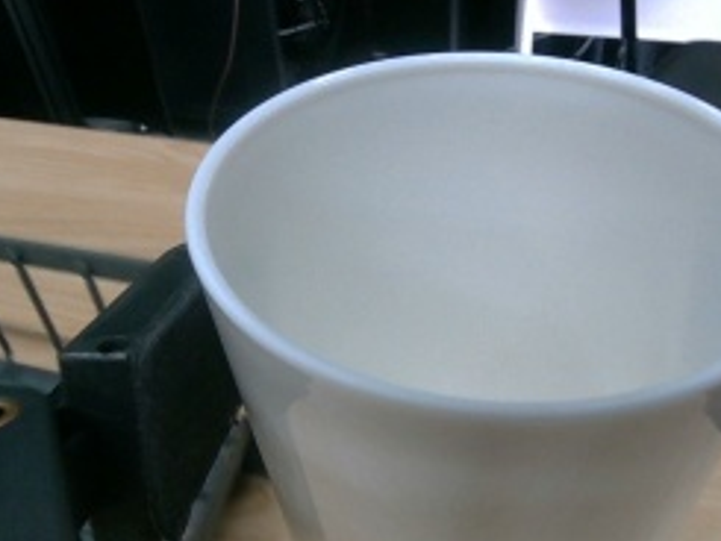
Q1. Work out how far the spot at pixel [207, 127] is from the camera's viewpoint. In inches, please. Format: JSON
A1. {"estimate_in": 63.5}

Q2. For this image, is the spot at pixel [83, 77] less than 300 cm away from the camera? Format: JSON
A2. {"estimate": true}

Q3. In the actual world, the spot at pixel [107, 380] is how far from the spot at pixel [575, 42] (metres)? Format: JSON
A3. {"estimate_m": 2.060}

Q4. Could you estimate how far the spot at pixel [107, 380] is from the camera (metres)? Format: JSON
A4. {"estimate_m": 0.068}

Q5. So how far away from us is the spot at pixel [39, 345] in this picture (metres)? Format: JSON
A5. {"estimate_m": 0.329}

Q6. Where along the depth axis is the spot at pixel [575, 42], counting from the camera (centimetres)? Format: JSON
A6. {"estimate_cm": 187.8}

